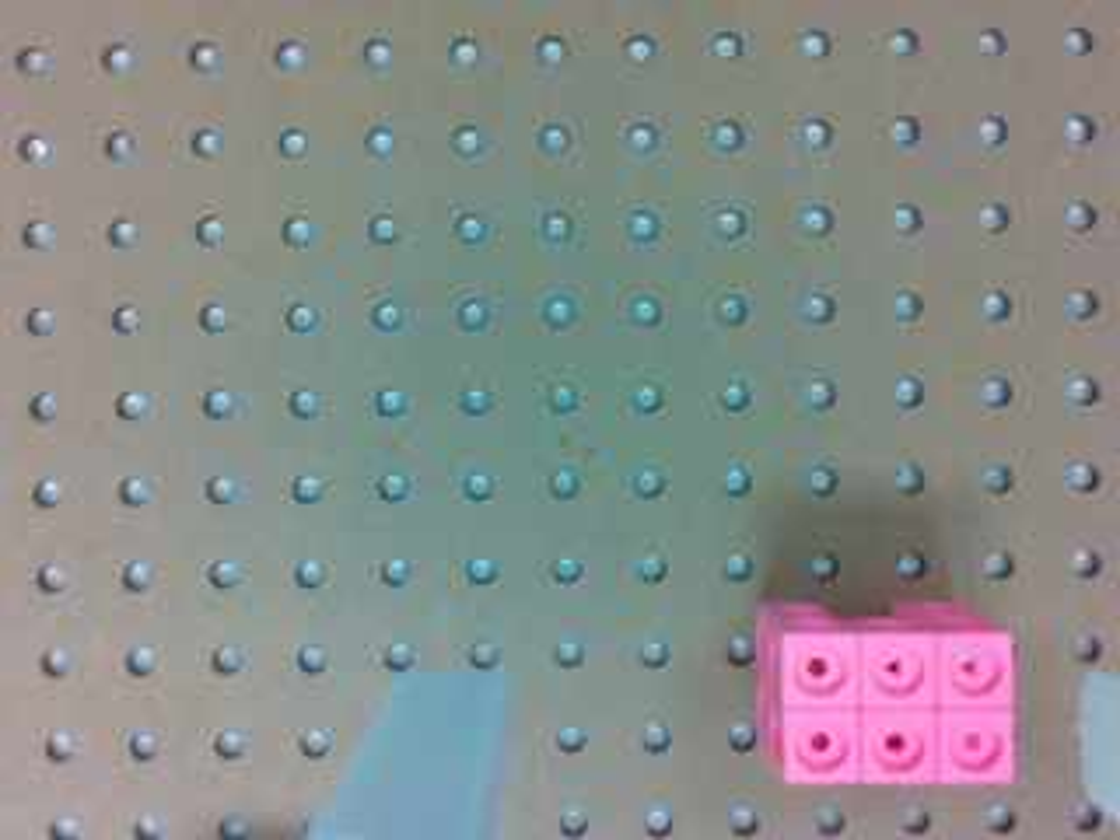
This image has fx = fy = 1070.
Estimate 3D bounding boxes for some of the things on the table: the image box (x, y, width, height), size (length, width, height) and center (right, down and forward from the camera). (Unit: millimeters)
pink toy block: [756, 686, 24, 80], [22, 4, 30], [74, 109, 388] mm

